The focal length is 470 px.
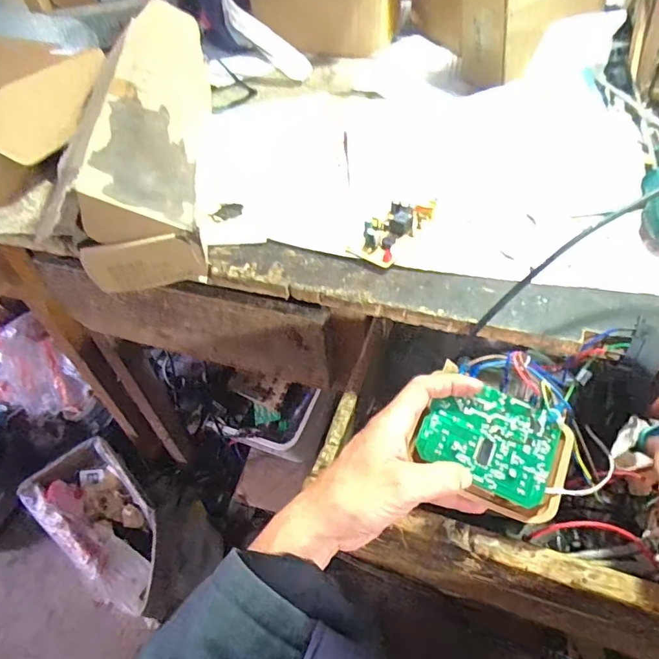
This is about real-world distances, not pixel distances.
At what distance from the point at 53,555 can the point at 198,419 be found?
49.2 cm

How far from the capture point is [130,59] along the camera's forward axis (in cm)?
54.4

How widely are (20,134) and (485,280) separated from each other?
545 mm

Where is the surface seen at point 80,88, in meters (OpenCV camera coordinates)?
(-0.349, -0.338, 0.655)

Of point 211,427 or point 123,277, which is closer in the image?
point 123,277

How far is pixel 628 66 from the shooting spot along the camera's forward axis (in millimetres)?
596

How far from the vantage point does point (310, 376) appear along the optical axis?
22.97 inches

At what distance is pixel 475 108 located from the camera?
0.614 m

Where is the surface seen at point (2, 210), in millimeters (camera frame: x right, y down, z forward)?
(-395, -144, 563)

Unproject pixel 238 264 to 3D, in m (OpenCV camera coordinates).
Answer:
(-0.088, -0.062, 0.452)

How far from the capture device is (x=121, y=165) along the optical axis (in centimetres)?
41.4

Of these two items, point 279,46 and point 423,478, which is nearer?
point 423,478

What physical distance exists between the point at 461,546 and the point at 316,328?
0.255 meters

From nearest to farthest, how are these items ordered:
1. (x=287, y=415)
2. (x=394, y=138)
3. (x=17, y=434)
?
(x=394, y=138) → (x=287, y=415) → (x=17, y=434)

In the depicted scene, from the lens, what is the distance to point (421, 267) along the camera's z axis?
1.415 ft

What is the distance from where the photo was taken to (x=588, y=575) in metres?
0.331

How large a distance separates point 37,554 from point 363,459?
1.117m

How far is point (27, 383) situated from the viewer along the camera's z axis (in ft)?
3.611

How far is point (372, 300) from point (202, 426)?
716mm

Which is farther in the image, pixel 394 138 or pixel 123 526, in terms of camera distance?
pixel 123 526

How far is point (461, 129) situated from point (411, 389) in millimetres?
392

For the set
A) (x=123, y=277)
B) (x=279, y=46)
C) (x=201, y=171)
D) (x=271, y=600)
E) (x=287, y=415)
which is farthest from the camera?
(x=287, y=415)

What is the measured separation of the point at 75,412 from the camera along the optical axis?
3.817 ft
